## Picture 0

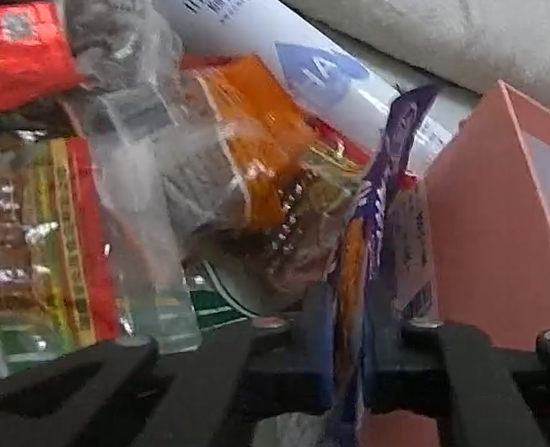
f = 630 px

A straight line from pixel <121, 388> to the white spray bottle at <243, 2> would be 288 mm long.
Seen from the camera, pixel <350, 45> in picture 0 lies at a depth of 473 mm.
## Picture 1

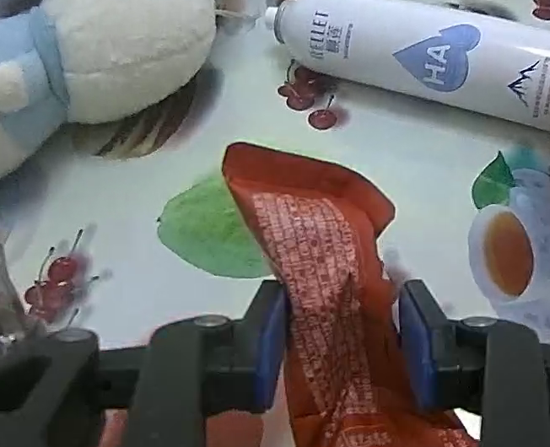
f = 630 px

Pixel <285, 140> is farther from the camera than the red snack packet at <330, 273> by 240 mm.
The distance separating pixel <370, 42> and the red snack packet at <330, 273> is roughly 255 mm.
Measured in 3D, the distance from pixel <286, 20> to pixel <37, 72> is 166 mm.
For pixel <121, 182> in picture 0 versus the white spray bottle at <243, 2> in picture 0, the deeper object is the white spray bottle at <243, 2> in picture 0.
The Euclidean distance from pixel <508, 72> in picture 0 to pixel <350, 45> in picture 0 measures 135 mm.
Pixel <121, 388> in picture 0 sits 80 mm from the camera.
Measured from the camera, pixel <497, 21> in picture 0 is 478 mm away.
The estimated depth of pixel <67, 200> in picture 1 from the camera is 379 mm.
